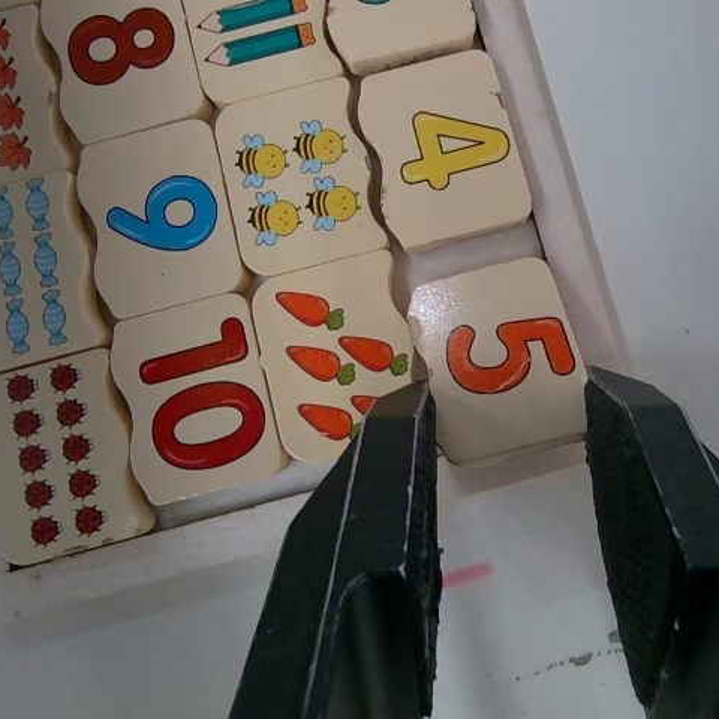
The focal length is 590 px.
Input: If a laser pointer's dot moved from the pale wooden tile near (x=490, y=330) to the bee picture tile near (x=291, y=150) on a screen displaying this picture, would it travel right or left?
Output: Left
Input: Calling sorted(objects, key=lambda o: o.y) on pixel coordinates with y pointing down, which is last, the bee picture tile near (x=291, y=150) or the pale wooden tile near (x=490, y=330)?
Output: The pale wooden tile
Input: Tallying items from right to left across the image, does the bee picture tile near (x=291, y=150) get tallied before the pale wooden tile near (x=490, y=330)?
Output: No
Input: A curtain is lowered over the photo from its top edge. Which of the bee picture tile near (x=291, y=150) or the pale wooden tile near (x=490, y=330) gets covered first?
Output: The bee picture tile
